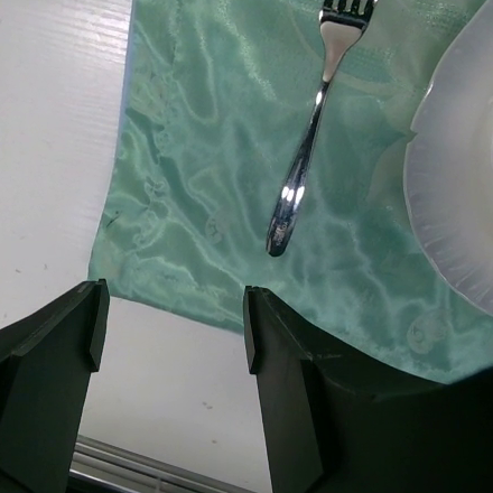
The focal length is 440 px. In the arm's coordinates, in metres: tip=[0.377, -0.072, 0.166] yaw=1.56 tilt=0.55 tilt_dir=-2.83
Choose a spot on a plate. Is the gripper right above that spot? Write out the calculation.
Plate: at (477, 154)
Where the gripper would land: (225, 191)
Error right in the image ≈ 0.138 m
Error up in the image ≈ 0.031 m
Image right, in the arm's axes = (cos(yaw), sin(yaw)) = (cos(1.56), sin(1.56)) = (0.011, 1.000)
Image up, in the arm's axes = (-sin(yaw), cos(yaw)) = (-1.000, 0.011)
Move = error right × image right + error up × image up = 0.138 × (0.011, 1.000) + 0.031 × (-1.000, 0.011) = (-0.029, 0.138) m
New position = tip + move = (0.377, -0.072) + (-0.029, 0.138) = (0.348, 0.066) m
Distance to move = √((-0.029)² + 0.138²) = 0.141 m
Lined up (within 0.02 m)? 0.141 ≥ 0.02, so no
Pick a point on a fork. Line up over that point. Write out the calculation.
Fork: at (349, 6)
Where the gripper would land: (225, 191)
Error right in the image ≈ 0.062 m
Error up in the image ≈ 0.105 m
Image right, in the arm's axes = (cos(yaw), sin(yaw)) = (cos(1.56), sin(1.56)) = (0.011, 1.000)
Image up, in the arm's axes = (-sin(yaw), cos(yaw)) = (-1.000, 0.011)
Move = error right × image right + error up × image up = 0.062 × (0.011, 1.000) + 0.105 × (-1.000, 0.011) = (-0.104, 0.063) m
New position = tip + move = (0.377, -0.072) + (-0.104, 0.063) = (0.273, -0.009) m
Distance to move = √((-0.104)² + 0.063²) = 0.122 m
Lined up already (within 0.02 m)? 0.122 ≥ 0.02, so no
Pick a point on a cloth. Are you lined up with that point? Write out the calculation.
Cloth: at (226, 61)
Where the gripper would land: (225, 191)
Error right in the image ≈ -0.001 m
Error up in the image ≈ 0.078 m
Image right, in the arm's axes = (cos(yaw), sin(yaw)) = (cos(1.56), sin(1.56)) = (0.011, 1.000)
Image up, in the arm's axes = (-sin(yaw), cos(yaw)) = (-1.000, 0.011)
Move = error right × image right + error up × image up = -0.001 × (0.011, 1.000) + 0.078 × (-1.000, 0.011) = (-0.078, 0.000) m
New position = tip + move = (0.377, -0.072) + (-0.078, 0.000) = (0.299, -0.072) m
Distance to move = √((-0.078)² + 0.000²) = 0.078 m
Lined up (within 0.02 m)? 0.078 ≥ 0.02, so no
